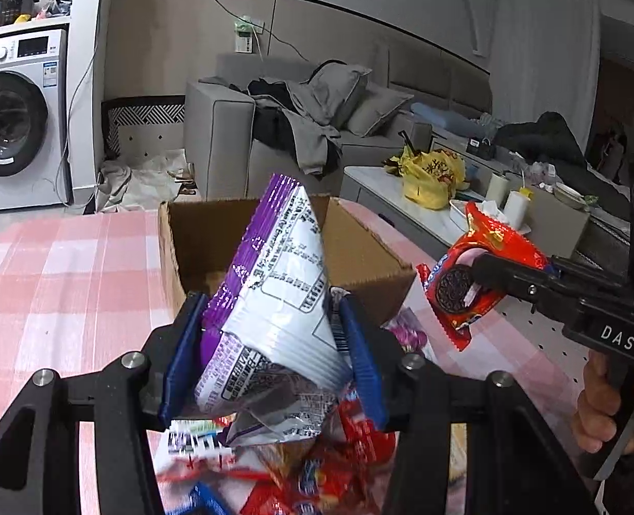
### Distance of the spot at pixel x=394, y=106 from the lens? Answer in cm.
200.5 cm

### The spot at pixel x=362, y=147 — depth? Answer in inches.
72.2 in

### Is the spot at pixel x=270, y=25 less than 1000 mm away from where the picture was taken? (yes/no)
no

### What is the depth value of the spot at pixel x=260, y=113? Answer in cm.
144.1 cm

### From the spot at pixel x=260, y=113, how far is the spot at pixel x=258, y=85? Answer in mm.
461 mm

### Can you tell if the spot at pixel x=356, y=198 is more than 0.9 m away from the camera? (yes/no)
yes

